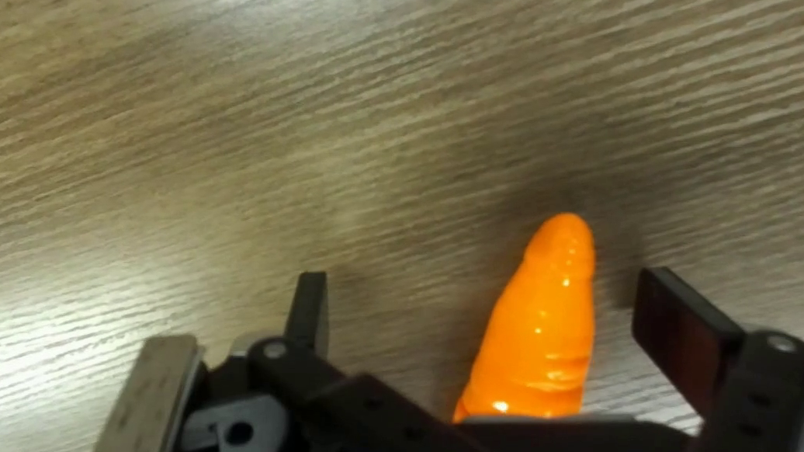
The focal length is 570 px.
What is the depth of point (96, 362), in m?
0.20
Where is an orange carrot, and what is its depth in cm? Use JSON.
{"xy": [542, 331], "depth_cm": 15.1}
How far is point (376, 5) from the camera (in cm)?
15.1
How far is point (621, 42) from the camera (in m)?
0.15
